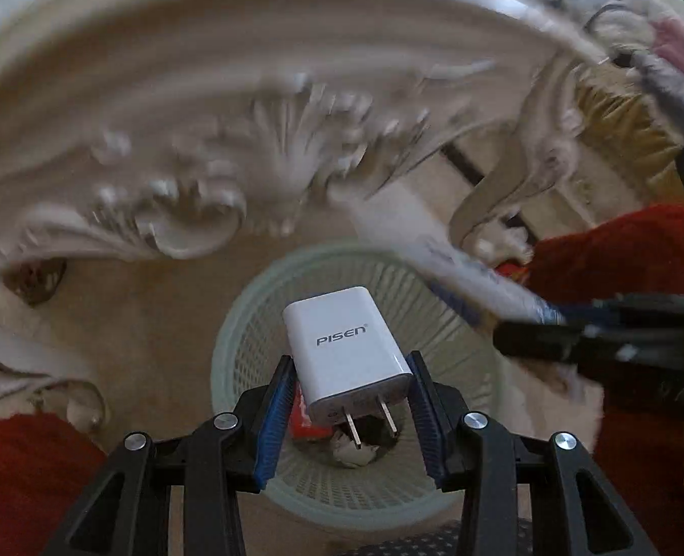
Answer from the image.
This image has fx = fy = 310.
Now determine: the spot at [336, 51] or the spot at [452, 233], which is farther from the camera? The spot at [452, 233] is farther.
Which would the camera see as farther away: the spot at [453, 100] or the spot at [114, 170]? The spot at [453, 100] is the farther one.
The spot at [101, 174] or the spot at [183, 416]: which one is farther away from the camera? The spot at [183, 416] is farther.
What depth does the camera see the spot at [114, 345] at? About 43.3cm from the camera.
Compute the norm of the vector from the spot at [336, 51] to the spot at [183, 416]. 48.5cm or so.
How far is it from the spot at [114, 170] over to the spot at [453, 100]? Just about 25.8cm.
